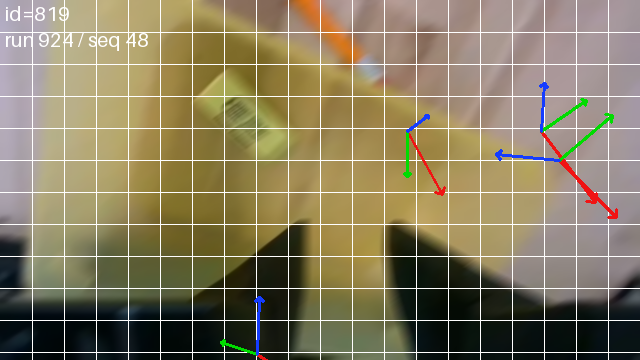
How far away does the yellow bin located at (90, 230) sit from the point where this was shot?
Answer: Approx. 7.2 inches.
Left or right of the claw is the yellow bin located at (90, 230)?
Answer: Left.
